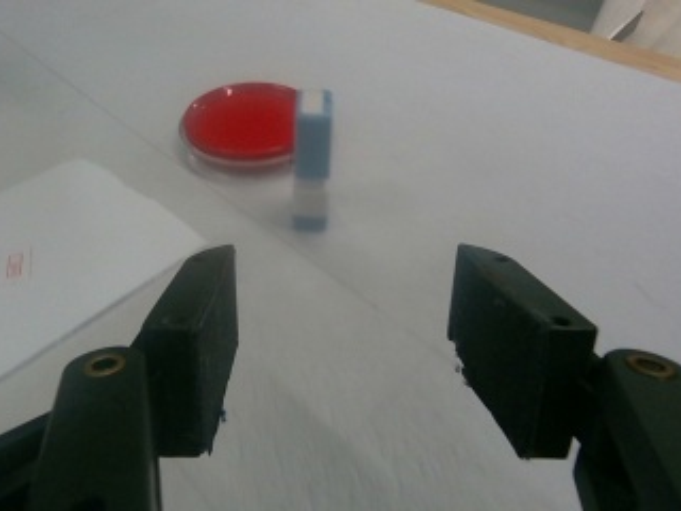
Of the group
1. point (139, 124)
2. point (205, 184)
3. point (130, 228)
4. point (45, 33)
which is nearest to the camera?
point (130, 228)

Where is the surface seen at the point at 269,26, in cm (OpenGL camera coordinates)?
(-5.9, 18.9, -37.6)

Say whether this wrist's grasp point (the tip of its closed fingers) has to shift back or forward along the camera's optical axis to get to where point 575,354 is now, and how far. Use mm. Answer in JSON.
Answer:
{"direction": "back", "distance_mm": 40}

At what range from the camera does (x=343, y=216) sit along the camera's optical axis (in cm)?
22.4

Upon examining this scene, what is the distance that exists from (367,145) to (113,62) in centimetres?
20.3

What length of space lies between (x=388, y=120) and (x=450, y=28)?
0.156 m

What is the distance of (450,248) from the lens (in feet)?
0.701

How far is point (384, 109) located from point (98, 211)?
179 millimetres

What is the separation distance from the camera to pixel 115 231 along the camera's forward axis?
0.208 m

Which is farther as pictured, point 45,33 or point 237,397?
point 45,33

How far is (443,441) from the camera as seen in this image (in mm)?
152

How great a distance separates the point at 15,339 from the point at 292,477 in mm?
118

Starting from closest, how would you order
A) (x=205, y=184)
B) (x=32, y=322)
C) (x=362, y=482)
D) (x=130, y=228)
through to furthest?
(x=362, y=482), (x=32, y=322), (x=130, y=228), (x=205, y=184)

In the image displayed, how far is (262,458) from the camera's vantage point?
0.144 m

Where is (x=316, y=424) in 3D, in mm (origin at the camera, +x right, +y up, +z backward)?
(-8, -56, -153)

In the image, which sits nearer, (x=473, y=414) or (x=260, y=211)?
(x=473, y=414)

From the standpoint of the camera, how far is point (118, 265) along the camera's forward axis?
195mm

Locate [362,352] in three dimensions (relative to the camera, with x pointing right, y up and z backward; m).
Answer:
(0.008, -0.036, -0.173)

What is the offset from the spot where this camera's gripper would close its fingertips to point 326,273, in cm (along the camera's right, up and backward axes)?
(-0.6, 0.1, -8.6)

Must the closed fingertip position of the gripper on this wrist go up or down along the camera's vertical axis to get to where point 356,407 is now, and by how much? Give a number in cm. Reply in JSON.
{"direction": "down", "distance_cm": 4.3}

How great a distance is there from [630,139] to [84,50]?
1.239 ft

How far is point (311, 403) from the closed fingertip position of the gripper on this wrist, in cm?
6.3

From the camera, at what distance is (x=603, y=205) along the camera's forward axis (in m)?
0.241

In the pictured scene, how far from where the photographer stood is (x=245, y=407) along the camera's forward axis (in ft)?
0.509

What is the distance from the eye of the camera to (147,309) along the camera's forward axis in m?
0.180

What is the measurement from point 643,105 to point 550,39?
150 mm

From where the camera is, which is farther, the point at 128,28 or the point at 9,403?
the point at 128,28
